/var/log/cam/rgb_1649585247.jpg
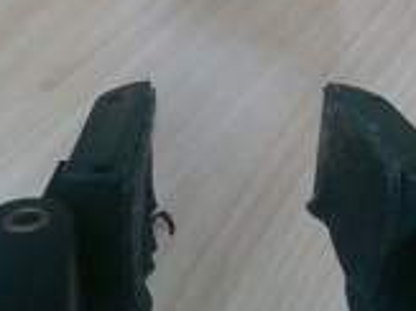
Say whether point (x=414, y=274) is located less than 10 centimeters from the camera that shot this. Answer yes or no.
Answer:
yes
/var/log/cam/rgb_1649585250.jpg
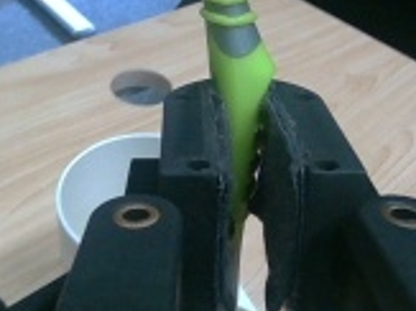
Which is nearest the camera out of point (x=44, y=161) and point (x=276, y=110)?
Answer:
point (x=276, y=110)
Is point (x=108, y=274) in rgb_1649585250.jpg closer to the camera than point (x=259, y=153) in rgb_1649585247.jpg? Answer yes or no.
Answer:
yes
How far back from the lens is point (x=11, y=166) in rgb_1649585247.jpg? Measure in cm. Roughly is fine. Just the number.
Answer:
24
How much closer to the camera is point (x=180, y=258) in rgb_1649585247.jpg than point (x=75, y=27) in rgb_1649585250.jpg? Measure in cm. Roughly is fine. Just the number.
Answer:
134
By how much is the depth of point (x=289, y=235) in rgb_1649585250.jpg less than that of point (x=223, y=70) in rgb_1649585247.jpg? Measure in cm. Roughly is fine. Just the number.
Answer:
17
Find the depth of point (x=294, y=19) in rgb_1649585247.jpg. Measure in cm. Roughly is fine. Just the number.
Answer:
26
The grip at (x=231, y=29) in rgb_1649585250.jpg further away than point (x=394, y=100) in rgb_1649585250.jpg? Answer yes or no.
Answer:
no
